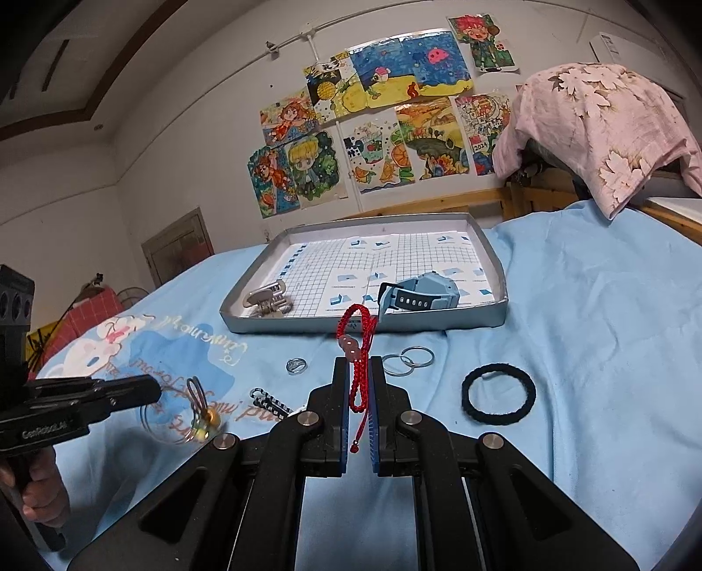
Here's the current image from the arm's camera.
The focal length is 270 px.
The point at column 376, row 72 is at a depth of 0.900 m.
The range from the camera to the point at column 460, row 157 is 0.980 m.
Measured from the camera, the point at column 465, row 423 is 0.145 m away.
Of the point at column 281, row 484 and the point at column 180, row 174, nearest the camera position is the point at column 281, row 484.
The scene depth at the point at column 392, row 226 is 0.460 m.
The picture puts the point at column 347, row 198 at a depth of 1.199 m.
